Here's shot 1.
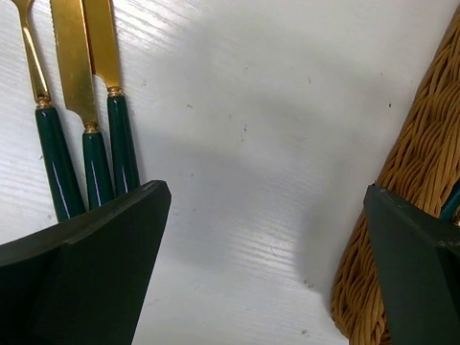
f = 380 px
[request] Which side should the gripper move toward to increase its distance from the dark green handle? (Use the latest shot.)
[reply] right
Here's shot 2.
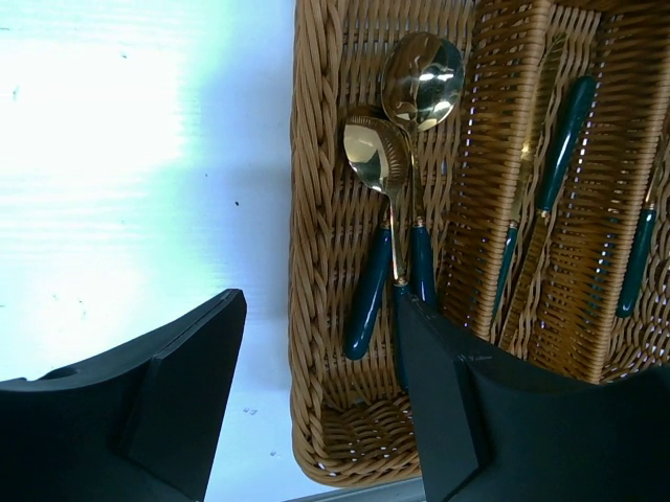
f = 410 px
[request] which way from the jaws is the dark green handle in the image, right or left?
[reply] right
